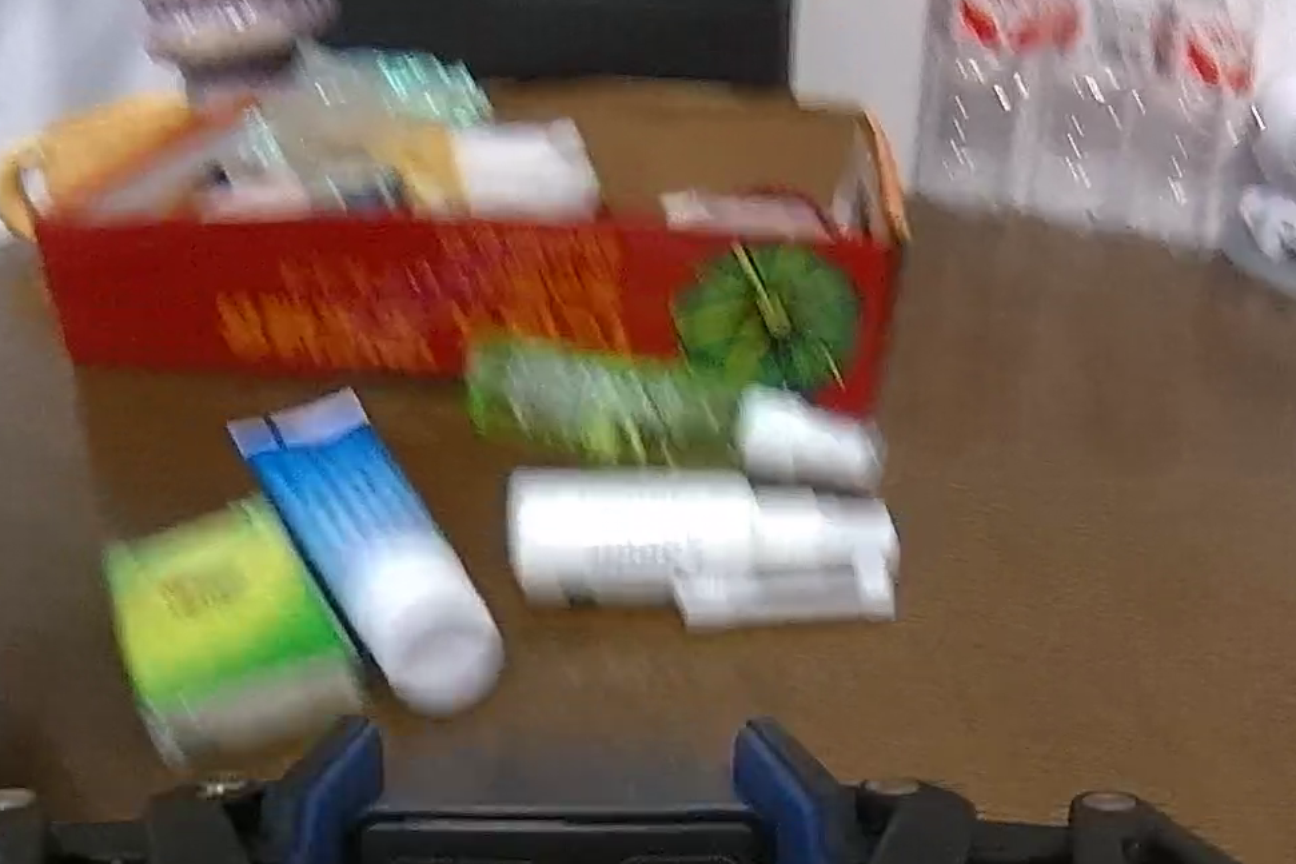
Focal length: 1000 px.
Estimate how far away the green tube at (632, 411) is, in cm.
31.3
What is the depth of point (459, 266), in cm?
31.7
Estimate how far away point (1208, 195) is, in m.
0.501
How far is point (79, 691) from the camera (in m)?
0.225
